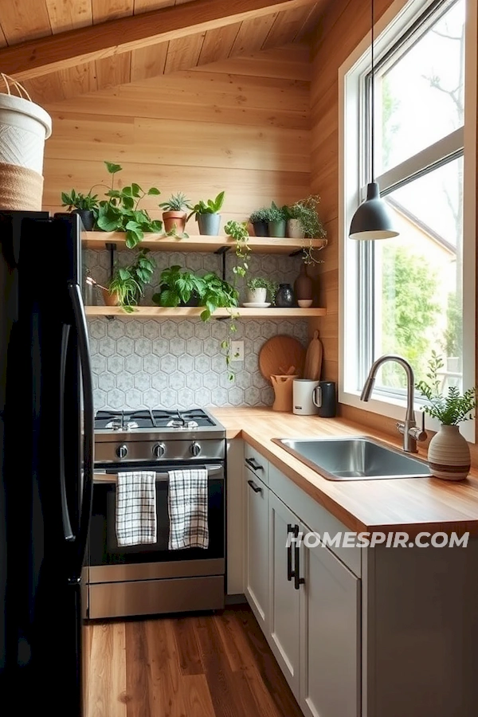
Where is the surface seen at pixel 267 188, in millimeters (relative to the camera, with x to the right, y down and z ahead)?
(160, -962, 3506)

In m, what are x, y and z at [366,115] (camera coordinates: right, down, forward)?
(0.61, -1.17, 2.99)

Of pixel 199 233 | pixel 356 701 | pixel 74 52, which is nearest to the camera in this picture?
pixel 356 701

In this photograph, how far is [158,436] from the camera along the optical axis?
274 centimetres

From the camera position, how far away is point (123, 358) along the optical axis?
133 inches

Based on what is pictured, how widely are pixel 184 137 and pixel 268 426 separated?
1691 mm

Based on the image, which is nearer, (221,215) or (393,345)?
(393,345)

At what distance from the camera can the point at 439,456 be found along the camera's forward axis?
71.2 inches

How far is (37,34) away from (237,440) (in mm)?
1966

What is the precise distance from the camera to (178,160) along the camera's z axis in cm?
341

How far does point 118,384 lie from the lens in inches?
133

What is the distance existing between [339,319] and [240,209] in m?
0.88

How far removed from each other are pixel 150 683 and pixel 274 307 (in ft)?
6.29

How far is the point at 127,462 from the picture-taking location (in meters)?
2.73

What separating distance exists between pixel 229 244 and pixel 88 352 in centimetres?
171

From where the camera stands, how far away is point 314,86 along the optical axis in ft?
11.5

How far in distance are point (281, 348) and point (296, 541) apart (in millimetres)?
1705

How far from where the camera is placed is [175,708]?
83.6 inches

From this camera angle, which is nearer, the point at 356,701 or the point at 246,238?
the point at 356,701

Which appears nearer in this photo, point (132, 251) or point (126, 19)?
point (126, 19)

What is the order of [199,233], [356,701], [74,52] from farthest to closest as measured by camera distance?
[199,233]
[74,52]
[356,701]

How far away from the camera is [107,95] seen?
131 inches

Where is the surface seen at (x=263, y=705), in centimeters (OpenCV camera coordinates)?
(8, 120, 214)
